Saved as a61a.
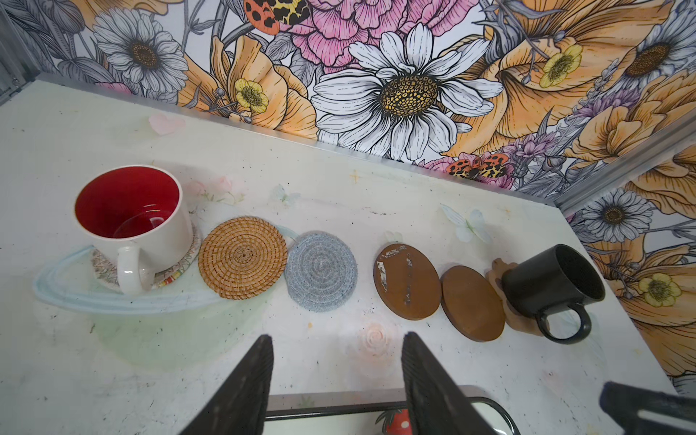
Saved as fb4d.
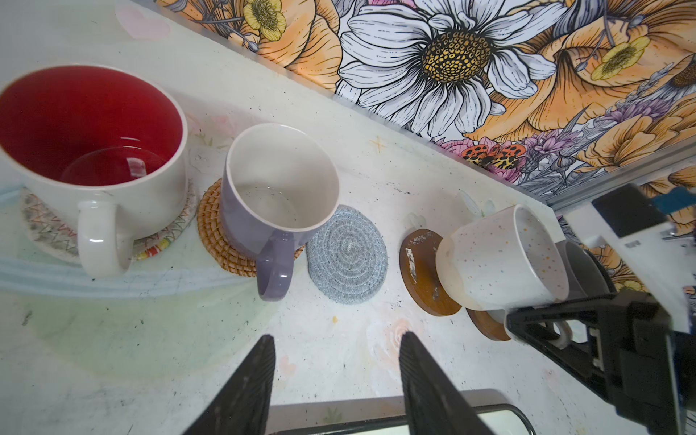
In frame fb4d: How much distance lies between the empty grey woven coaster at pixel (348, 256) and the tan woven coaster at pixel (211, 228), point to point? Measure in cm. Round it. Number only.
14
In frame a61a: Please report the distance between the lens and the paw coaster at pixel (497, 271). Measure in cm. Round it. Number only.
44
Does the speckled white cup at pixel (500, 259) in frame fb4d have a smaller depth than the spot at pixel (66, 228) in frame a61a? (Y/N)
Y
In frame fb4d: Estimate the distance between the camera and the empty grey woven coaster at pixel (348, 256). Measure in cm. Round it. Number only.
28
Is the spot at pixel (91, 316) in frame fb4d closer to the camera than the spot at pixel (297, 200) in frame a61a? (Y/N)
Y
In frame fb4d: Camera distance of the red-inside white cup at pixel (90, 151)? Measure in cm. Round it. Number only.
19
